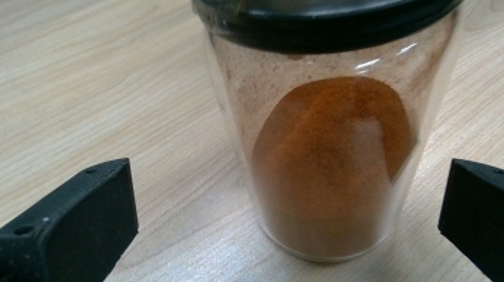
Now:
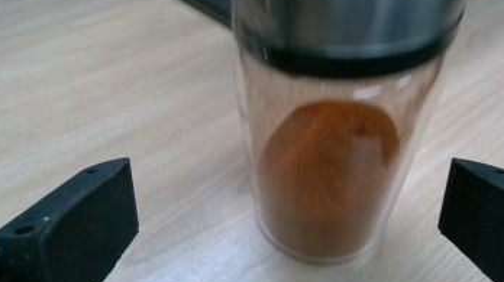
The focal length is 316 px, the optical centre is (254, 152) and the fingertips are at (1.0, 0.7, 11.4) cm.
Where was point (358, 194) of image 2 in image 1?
[362, 186]
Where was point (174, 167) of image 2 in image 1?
[168, 161]
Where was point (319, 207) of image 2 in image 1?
[319, 203]
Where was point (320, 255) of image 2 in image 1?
[324, 254]
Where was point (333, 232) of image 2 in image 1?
[337, 229]
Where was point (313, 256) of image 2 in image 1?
[317, 256]
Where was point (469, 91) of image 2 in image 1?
[493, 60]
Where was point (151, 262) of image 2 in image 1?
[144, 266]
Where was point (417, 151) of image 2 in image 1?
[433, 130]
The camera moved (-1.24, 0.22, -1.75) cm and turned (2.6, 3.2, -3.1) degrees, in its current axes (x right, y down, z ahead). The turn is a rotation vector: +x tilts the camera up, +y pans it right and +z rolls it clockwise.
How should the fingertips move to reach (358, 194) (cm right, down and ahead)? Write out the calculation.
Same point in image 1: (362, 186)
Lens distortion: small
With the camera's turn undone = (362, 186) rotated by (-2.6, -3.2, 3.1) degrees = (341, 205)
Disparity in x = 341 − 358 = -17 px
Pixels from centre = 341 − 254 = 87 px
Depth = (focal length × move right − pixels from centre × move ahead) / disparity = (316 × (-1.24) − 87 × (-1.75)) / (-17) = (-391.84 − (-152.25)) / (-17) = -239.59 / (-17) = 14.1 cm
Right of the camera = (x − centre x) × depth / focal length = (358 − 254) × 14.1 / 316 = 4.6 cm
Down from the camera = (y − centre y) × depth / focal length = (194 − 152) × 14.1 / 316 = 1.9 cm
From the fingertips = (right, down, depth) − fingertips = (4.6, 1.9, 14.1) − (1.0, 0.7, 11.4) = (3.6, 1.2, 2.7) cm
Would closing now pinch that exact spot? no
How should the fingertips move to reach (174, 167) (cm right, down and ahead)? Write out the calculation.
Same point in image 1: (168, 161)
Lens distortion: small
With the camera's turn undone = (168, 161) rotated by (-2.6, -3.2, 3.1) degrees = (148, 170)
Disparity in x = 148 − 174 = -26 px
Pixels from centre = 148 − 254 = -106 px
Depth = (focal length × move right − pixels from centre × move ahead) / disparity = (316 × (-1.24) − (-106) × (-1.75)) / (-26) = (-391.84 − 185.5) / (-26) = -577.34 / (-26) = 22.2 cm
Right of the camera = (x − centre x) × depth / focal length = (174 − 254) × 22.2 / 316 = -5.6 cm
Down from the camera = (y − centre y) × depth / focal length = (167 − 152) × 22.2 / 316 = 1.1 cm
From the fingertips = (right, down, depth) − fingertips = (-5.6, 1.1, 22.2) − (1.0, 0.7, 11.4) = (-6.6, 0.4, 10.8) cm
Would closing now pinch that exact spot? no
